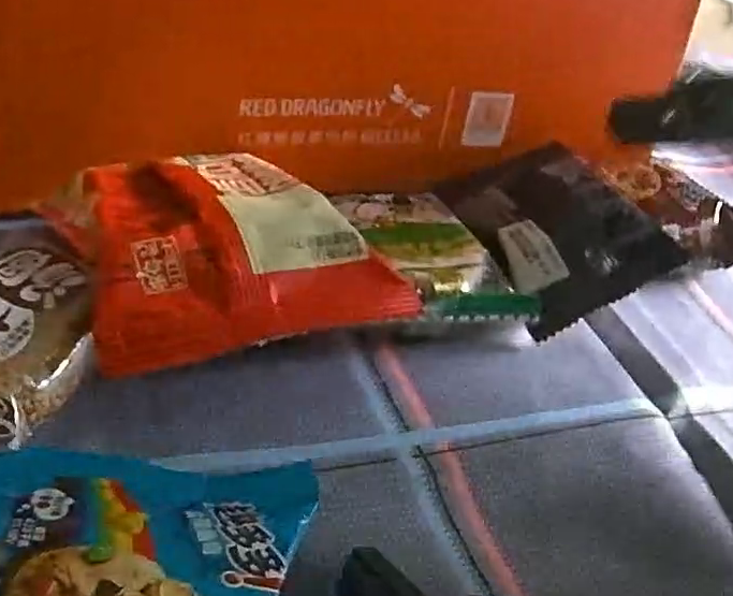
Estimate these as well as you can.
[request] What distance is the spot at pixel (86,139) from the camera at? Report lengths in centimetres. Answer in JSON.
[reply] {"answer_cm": 24.2}
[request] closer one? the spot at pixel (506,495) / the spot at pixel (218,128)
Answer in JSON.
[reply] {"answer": "spot at pixel (506,495)"}
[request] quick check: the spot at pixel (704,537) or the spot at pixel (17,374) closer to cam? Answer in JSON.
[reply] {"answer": "spot at pixel (17,374)"}
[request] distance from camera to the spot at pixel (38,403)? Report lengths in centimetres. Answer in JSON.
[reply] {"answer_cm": 17.1}
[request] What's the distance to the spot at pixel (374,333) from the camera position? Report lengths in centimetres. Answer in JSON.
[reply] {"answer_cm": 23.6}
